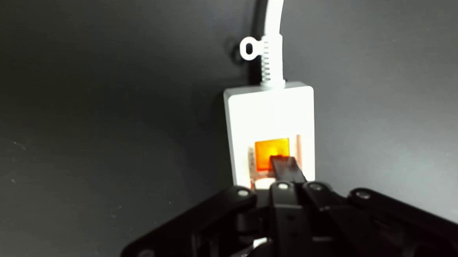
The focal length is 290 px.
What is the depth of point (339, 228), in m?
0.093
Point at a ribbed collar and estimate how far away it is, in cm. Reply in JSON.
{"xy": [275, 59], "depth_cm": 16.7}
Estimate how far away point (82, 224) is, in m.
0.211
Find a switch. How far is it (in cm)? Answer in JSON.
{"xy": [266, 150], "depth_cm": 17.1}
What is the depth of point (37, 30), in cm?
17.1
